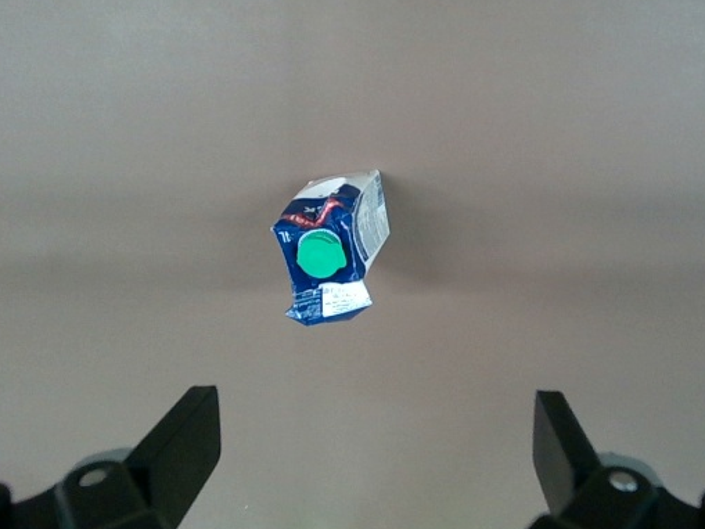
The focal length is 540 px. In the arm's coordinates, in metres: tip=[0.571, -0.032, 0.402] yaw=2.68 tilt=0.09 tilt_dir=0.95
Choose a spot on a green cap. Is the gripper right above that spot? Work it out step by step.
Green cap: at (320, 254)
Where the gripper would land: (408, 188)
Error right in the picture ≈ -0.057 m
Error up in the picture ≈ -0.013 m
Picture right, in the arm's axes = (cos(yaw), sin(yaw)) = (cos(2.68), sin(2.68)) = (-0.895, 0.445)
Picture up, in the arm's axes = (-sin(yaw), cos(yaw)) = (-0.445, -0.895)
Move = error right × picture right + error up × picture up = -0.057 × (-0.895, 0.445) + (-0.013) × (-0.445, -0.895) = (0.057, -0.014) m
New position = tip + move = (0.571, -0.032) + (0.057, -0.014) = (0.628, -0.046) m
Length of the move = √(0.057² + (-0.014)²) = 0.059 m
Lined up (within 0.02 m)? 0.059 ≥ 0.02, so no
